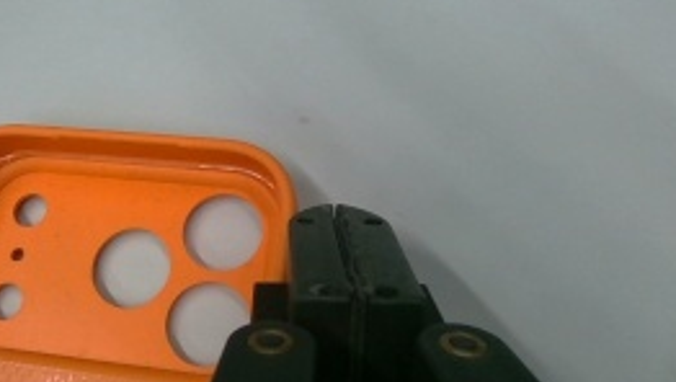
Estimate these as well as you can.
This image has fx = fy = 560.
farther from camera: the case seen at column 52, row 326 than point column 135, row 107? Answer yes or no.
no

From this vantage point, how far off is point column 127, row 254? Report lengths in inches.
4.7

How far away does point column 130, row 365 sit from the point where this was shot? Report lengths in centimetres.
10.6

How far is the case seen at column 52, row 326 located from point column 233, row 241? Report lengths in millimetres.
42

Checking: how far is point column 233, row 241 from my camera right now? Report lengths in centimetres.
12.1

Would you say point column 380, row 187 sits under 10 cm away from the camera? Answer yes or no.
no

